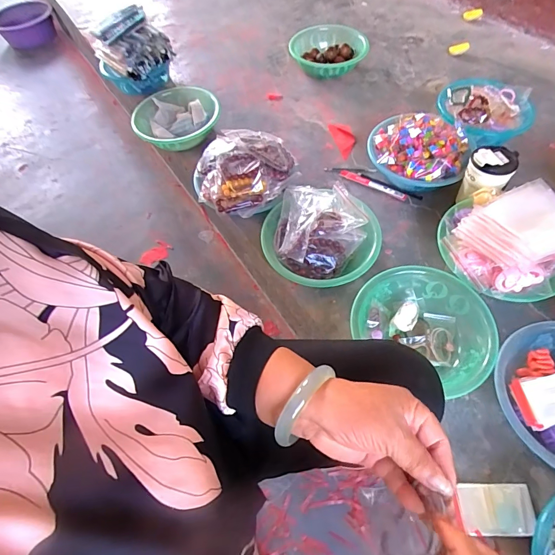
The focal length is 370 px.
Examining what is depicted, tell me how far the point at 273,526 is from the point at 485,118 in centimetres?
101.7

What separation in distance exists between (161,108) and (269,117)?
33.5 cm

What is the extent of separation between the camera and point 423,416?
29.3 cm

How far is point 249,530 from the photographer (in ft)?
1.068

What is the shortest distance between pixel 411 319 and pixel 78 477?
592mm

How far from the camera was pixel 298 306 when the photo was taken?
762 millimetres

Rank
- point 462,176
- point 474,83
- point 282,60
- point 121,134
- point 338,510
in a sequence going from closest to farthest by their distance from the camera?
point 338,510 → point 462,176 → point 474,83 → point 282,60 → point 121,134

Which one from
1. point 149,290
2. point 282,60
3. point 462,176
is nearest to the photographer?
point 149,290

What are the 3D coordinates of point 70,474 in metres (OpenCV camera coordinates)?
(-0.111, 0.105, 0.196)

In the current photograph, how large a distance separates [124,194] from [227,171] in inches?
25.77

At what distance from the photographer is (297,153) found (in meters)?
0.977

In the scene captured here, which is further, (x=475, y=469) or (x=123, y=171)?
(x=123, y=171)

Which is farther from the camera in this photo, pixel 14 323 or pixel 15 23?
pixel 15 23

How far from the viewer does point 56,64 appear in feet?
6.148

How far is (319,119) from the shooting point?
3.516ft

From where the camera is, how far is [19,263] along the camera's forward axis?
0.662 ft

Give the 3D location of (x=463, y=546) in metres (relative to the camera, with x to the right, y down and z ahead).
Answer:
(0.121, 0.175, 0.238)

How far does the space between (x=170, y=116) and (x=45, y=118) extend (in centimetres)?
80.9

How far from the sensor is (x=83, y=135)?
1475 millimetres

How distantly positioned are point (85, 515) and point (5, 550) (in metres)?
0.037

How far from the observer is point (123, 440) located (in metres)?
0.227

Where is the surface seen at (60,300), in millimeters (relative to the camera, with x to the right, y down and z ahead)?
(-128, 13, 216)

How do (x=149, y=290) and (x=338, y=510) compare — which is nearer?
(x=149, y=290)
